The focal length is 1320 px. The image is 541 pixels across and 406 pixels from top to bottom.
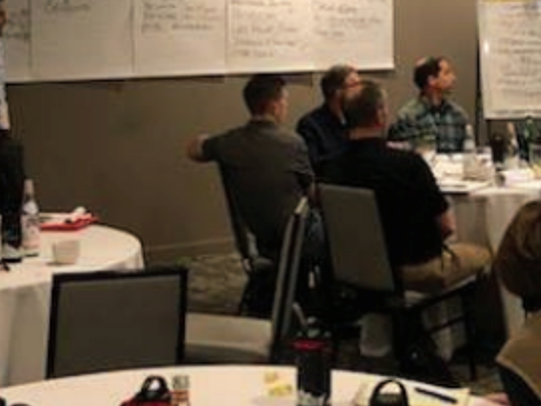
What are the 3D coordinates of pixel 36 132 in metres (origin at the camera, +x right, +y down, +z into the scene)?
(-1.40, -0.43, 8.06)

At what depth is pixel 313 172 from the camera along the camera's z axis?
6299 mm

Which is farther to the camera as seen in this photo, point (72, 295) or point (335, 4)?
point (335, 4)

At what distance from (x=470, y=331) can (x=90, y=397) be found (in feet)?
9.65

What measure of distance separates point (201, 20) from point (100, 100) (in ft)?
2.76

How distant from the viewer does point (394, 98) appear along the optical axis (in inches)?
364

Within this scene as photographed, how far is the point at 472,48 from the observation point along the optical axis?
953 centimetres

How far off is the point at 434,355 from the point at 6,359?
206cm

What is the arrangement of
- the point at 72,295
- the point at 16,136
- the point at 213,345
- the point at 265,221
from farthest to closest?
the point at 16,136
the point at 265,221
the point at 213,345
the point at 72,295

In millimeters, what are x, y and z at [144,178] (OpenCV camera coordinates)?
(-792, -158, 8408)

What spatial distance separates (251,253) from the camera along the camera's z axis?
6.21 meters

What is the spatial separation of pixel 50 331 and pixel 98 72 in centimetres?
461

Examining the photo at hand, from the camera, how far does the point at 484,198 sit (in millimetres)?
5836

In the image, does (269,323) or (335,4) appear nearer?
(269,323)

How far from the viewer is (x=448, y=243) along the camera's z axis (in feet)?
18.0

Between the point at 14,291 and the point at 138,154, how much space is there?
4.25 meters

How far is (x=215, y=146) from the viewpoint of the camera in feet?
20.1

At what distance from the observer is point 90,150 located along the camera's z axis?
8220 mm

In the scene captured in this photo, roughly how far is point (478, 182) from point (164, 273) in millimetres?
2699

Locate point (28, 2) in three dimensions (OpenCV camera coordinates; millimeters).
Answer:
(-1433, -1190, 7950)

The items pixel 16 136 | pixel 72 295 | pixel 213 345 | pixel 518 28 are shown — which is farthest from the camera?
pixel 518 28

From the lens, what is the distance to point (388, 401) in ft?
7.58

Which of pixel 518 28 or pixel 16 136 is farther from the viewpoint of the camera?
pixel 518 28
